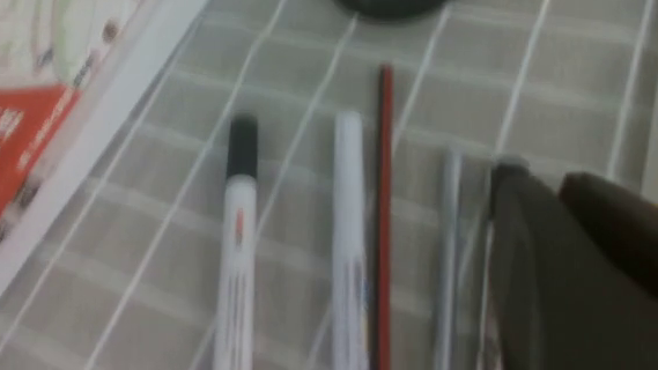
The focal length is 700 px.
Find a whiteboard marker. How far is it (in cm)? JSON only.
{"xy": [233, 347], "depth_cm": 29.7}
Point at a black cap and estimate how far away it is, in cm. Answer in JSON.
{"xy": [243, 133], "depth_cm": 35.9}
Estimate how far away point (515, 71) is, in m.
0.354
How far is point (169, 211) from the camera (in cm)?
35.7
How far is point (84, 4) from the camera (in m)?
0.448
